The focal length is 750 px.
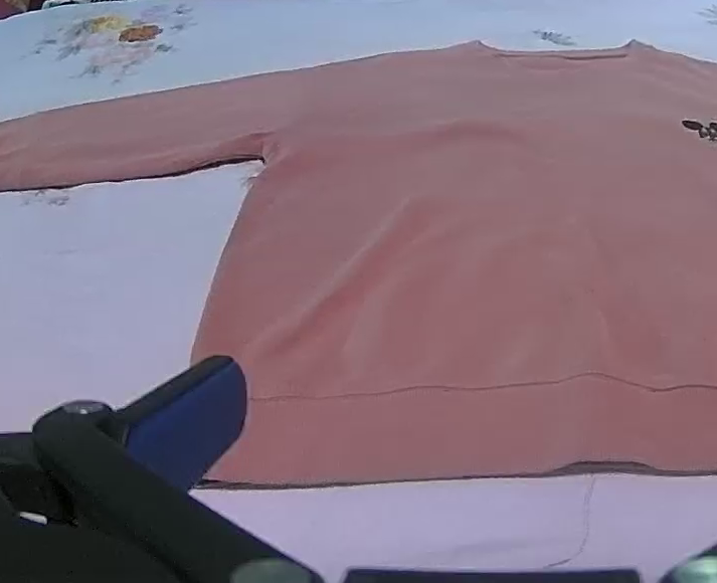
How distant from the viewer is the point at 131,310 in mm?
450

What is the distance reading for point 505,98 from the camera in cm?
64.4

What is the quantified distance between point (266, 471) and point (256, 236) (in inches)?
7.60

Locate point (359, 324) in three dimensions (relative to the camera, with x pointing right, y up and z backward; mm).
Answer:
(0, -18, -418)

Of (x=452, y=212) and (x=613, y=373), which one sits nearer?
(x=613, y=373)

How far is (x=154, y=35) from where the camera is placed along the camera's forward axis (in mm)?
866

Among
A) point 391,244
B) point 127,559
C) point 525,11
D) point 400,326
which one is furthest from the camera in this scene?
point 525,11

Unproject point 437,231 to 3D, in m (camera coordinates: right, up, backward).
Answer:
(0.051, 0.038, -0.481)

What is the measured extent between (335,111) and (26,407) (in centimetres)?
37.3

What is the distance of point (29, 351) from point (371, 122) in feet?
1.111

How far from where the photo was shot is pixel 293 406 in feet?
1.238

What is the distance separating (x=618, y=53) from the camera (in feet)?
2.395

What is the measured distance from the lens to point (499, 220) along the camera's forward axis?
0.486 meters

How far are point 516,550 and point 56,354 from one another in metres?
0.281

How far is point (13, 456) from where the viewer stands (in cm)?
9.4

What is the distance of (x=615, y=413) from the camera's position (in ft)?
1.141

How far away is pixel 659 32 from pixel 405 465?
2.157 feet

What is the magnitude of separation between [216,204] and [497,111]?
0.254m

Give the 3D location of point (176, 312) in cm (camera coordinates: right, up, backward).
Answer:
(-11.0, -1.4, -44.4)

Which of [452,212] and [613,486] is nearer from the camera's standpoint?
[613,486]

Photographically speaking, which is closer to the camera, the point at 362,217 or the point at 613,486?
the point at 613,486

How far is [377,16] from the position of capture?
88.0 centimetres

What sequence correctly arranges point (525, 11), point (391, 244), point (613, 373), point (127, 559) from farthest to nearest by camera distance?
point (525, 11), point (391, 244), point (613, 373), point (127, 559)
